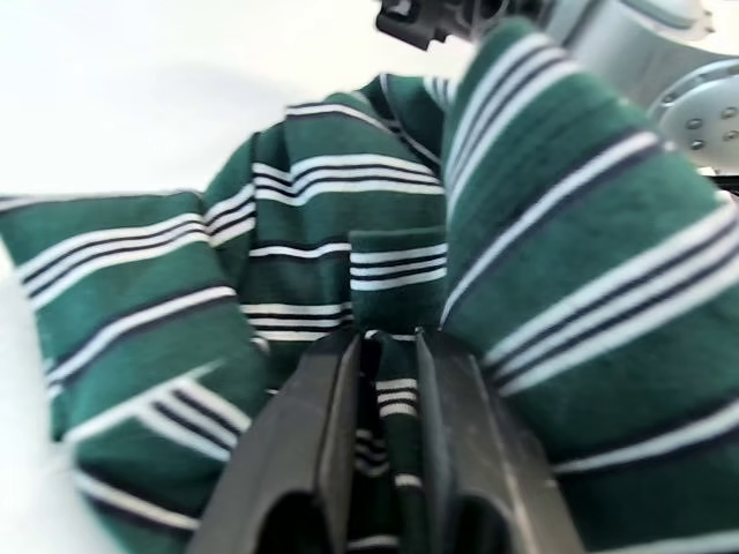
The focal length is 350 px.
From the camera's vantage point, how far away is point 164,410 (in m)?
0.068

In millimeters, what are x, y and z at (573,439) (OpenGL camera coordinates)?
(38, -27, -68)

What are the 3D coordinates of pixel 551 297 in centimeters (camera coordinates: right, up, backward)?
(3.5, 0.1, -7.1)

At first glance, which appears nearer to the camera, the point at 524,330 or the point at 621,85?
the point at 524,330

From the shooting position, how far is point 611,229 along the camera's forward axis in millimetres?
64

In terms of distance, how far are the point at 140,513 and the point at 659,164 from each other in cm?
11.4

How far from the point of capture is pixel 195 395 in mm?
70

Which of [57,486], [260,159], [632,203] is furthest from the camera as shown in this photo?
[260,159]

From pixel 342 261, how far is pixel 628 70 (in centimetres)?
14.8

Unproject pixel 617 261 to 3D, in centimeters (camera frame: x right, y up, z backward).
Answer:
(4.3, 0.7, -6.4)

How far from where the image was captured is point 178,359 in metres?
0.072

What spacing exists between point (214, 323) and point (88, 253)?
0.037 metres

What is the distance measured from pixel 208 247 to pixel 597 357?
0.319 ft

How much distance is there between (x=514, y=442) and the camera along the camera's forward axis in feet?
0.186

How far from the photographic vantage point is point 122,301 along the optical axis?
7.7cm

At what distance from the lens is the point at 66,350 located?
0.257 feet

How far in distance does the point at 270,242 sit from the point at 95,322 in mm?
48

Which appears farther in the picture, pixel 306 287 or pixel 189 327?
pixel 306 287

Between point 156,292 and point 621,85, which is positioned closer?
point 156,292

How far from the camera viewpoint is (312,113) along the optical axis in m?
0.120

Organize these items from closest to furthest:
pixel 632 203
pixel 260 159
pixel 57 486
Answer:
pixel 632 203 < pixel 57 486 < pixel 260 159

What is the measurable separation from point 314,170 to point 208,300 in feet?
0.194

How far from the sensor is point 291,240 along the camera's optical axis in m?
0.107
